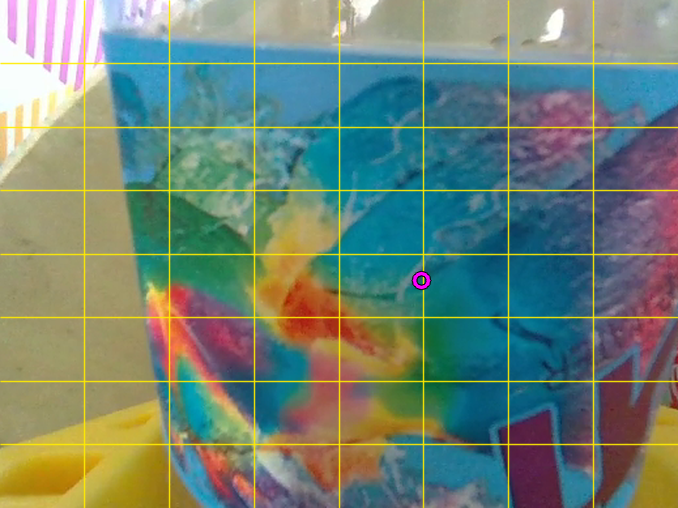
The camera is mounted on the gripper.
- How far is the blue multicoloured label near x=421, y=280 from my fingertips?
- 0.050 metres in a straight line.
